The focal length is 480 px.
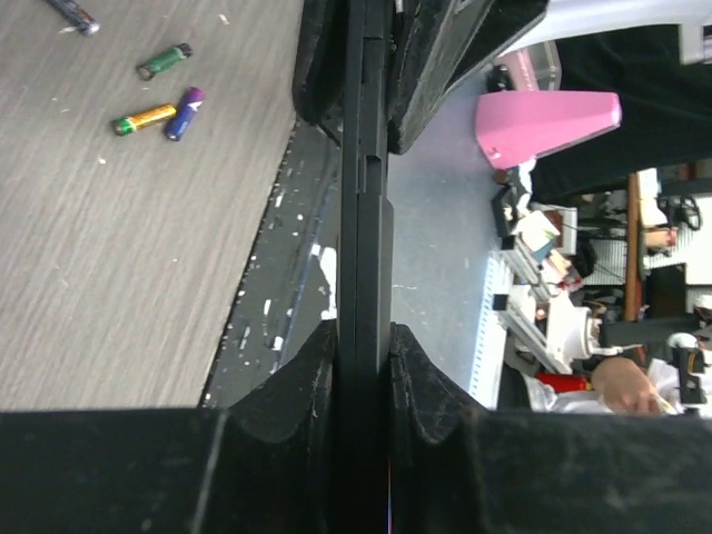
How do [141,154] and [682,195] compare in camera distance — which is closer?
[141,154]

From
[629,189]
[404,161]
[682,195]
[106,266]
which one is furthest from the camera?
[682,195]

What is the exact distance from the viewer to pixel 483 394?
0.775 metres

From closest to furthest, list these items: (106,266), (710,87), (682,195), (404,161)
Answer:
(106,266) < (404,161) < (710,87) < (682,195)

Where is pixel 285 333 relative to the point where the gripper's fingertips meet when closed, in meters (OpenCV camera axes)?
(-0.062, 0.039, 0.271)

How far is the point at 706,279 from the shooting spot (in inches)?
146.24

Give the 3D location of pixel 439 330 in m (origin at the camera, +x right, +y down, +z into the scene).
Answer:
(0.115, 0.088, 0.658)

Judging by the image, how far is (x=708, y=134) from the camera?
1.025m

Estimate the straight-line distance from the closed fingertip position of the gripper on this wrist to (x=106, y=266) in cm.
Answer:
21.6

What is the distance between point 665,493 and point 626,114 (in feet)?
4.215

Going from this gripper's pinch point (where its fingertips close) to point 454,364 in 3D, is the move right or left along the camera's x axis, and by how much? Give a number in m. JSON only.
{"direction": "right", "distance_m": 0.142}

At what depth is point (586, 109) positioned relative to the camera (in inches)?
27.32

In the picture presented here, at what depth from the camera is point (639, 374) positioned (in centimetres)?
98.6

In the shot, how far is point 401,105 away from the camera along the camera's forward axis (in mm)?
114

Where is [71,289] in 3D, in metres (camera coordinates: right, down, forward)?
(-0.166, 0.013, 0.283)

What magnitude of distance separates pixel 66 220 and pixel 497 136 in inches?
25.54

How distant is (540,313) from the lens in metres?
1.029

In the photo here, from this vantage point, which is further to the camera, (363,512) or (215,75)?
(215,75)

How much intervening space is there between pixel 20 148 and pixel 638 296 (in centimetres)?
298.1

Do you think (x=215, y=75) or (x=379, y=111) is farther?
(x=215, y=75)

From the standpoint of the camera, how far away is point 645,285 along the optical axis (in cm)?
277.8

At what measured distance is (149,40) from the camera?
32.6 cm

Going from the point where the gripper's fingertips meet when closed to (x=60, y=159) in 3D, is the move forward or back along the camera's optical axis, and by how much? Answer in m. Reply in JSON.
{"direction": "forward", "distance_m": 0.130}

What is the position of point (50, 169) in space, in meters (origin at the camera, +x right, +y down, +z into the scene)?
(-0.173, -0.055, 0.275)

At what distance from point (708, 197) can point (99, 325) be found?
4731 millimetres

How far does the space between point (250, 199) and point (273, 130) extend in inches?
2.67

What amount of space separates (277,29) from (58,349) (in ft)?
1.026
